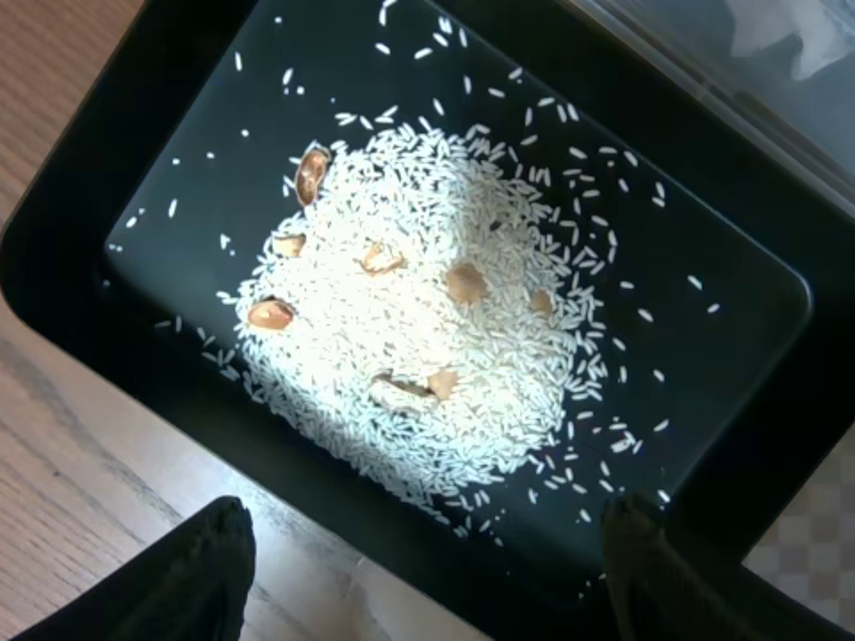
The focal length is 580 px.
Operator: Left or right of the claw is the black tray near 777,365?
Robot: right
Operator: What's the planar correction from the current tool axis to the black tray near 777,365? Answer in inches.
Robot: right 5.7, down 1.8
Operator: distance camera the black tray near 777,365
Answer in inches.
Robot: 9.1
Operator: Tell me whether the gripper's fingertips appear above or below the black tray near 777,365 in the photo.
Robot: below
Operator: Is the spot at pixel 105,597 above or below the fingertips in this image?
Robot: below
